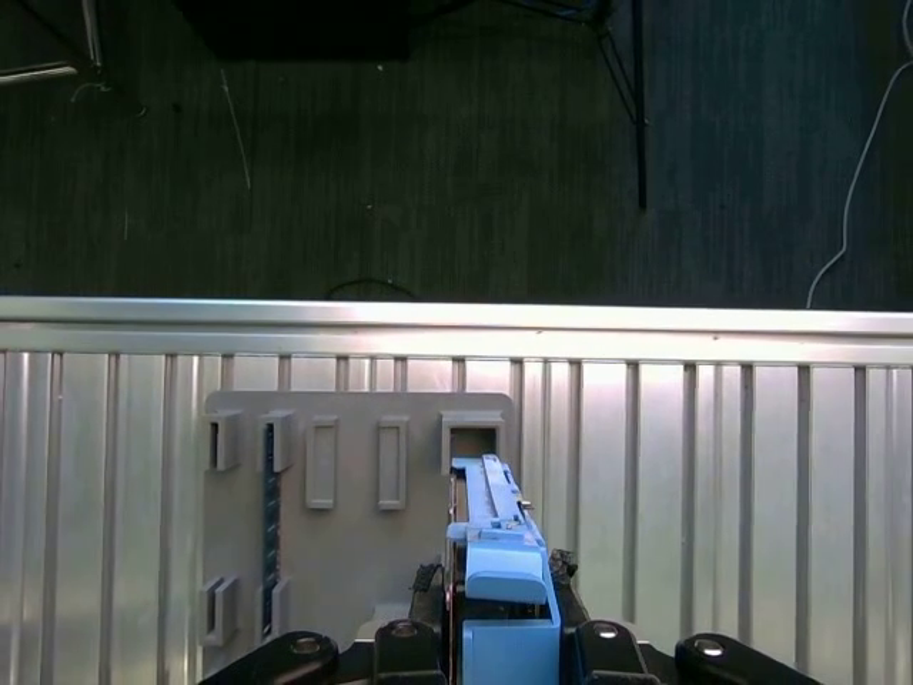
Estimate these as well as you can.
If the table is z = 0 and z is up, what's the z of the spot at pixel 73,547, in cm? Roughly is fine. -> 0
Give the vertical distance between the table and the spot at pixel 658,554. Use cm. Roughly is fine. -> 0
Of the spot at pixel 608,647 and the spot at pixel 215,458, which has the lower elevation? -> spot at pixel 215,458
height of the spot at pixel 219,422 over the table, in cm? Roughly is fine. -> 3
